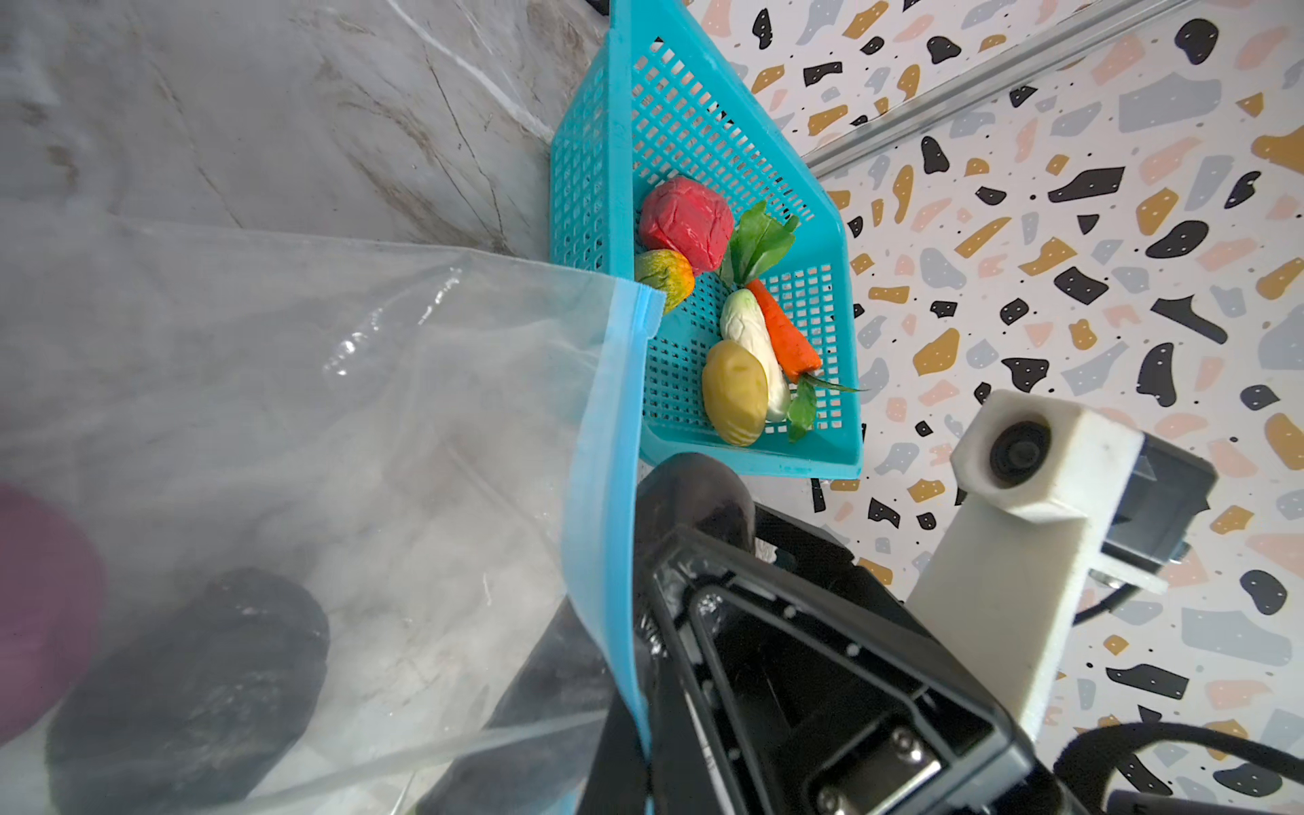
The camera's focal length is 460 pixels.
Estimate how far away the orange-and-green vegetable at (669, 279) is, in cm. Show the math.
Actual span ≈ 4.6 cm
Opposite edges: (646, 252), (686, 298)
Span in the image = √((686 − 646)² + (298 − 252)²) = 61 px
Distance from the camera = focal length × actual span / span in the image = 460 × 4.6 / 61 = 34.7 cm
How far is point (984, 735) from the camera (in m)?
0.094
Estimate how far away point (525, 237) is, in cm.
30.3
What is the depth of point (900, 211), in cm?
60.9
